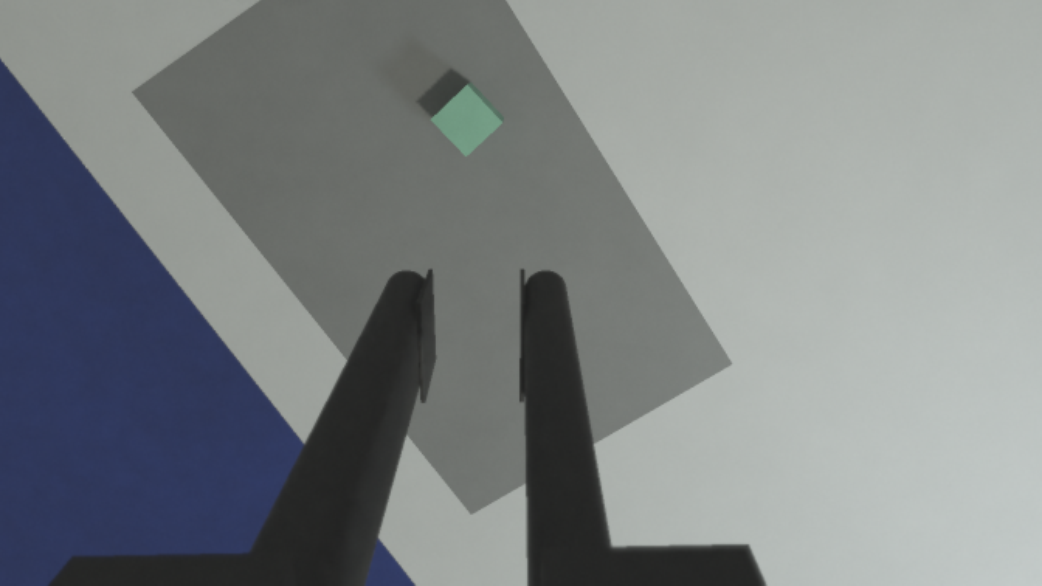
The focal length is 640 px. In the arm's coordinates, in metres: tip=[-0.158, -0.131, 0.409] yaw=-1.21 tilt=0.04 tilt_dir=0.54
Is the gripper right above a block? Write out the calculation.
Block: at (469, 120)
Spot straight below the gripper: (510, 131)
Gap right in the picture: about -0.026 m
Gap up in the picture: about 0.012 m
Picture right, in the arm's axes = (cos(yaw), sin(yaw)) = (cos(-1.21), sin(-1.21)) = (0.353, -0.936)
Picture up, in the arm's axes = (-sin(yaw), cos(yaw)) = (0.936, 0.353)
Move = gap right * picture right + gap up * picture up = -0.026 * (0.353, -0.936) + 0.012 * (0.936, 0.353) = (0.002, 0.029) m
Goal = tip + move = (-0.158, -0.131) + (0.002, 0.029) = (-0.156, -0.102) m
Distance to move = sqrt(0.002^2 + 0.029^2) = 0.029 m
Lined up (within 0.02 m)? 0.029 >= 0.02, so no
